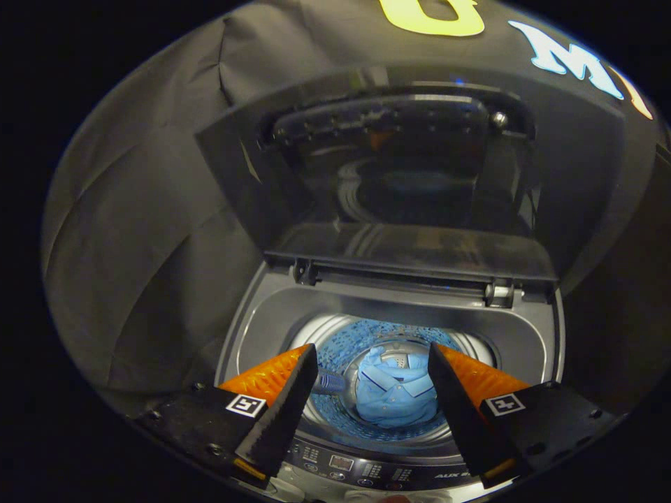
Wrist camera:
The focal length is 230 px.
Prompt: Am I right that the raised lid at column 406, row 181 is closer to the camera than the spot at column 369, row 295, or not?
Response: Yes

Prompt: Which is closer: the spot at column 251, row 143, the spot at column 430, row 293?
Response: The spot at column 251, row 143

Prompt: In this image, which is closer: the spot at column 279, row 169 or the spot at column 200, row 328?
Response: The spot at column 279, row 169

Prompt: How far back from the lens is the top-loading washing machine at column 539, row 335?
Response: ~127 mm

